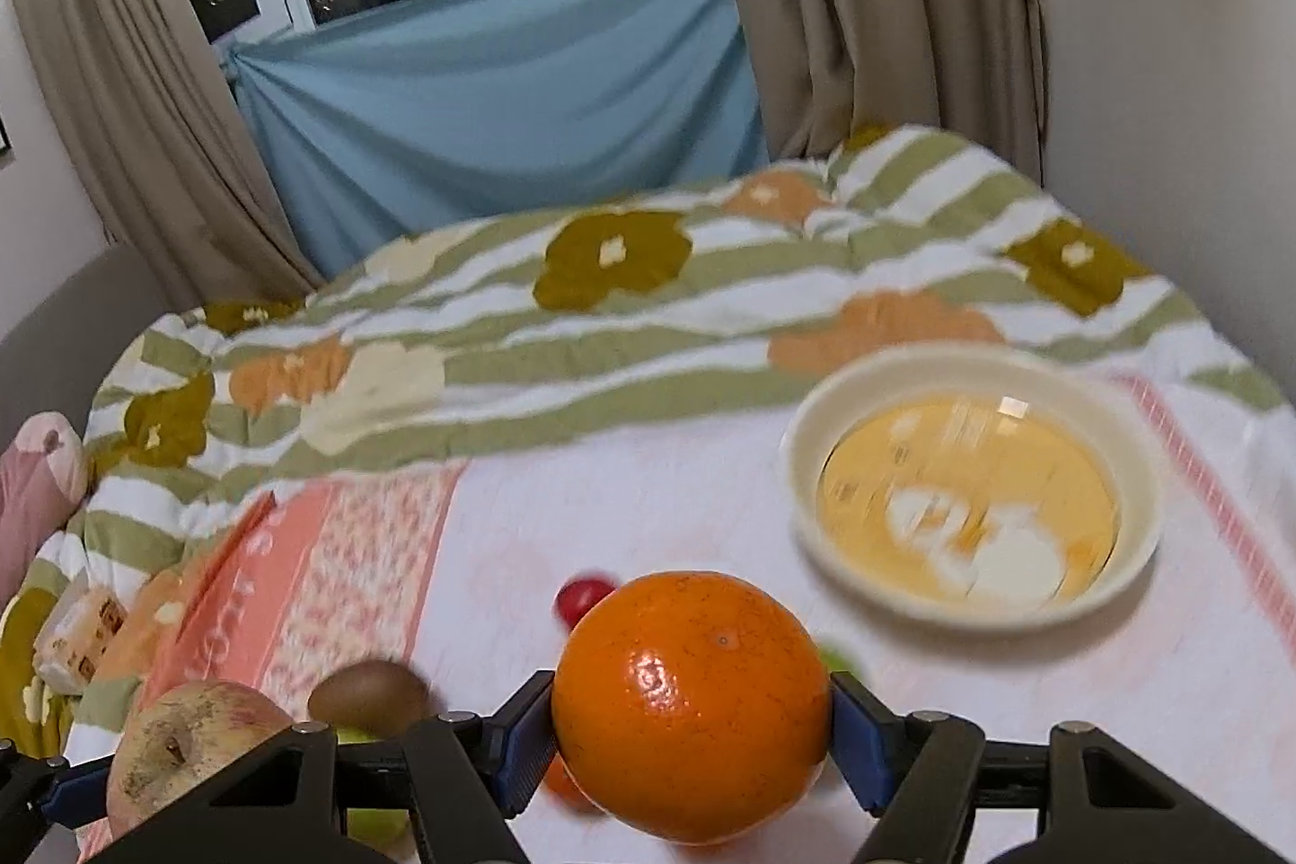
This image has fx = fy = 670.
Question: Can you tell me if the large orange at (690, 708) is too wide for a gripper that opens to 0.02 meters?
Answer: yes

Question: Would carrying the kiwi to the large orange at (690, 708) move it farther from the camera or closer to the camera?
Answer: closer

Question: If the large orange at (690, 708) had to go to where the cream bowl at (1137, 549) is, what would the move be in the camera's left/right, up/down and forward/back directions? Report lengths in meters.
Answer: right: 0.200, up: 0.022, forward: 0.138

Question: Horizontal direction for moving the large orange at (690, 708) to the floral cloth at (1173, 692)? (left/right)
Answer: right

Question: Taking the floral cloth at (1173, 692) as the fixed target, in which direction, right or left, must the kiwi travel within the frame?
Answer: right

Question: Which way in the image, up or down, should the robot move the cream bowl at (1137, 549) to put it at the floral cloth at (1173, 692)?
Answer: down

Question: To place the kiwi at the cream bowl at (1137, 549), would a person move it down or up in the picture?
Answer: up

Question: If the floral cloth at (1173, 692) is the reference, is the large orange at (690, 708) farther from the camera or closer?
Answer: closer

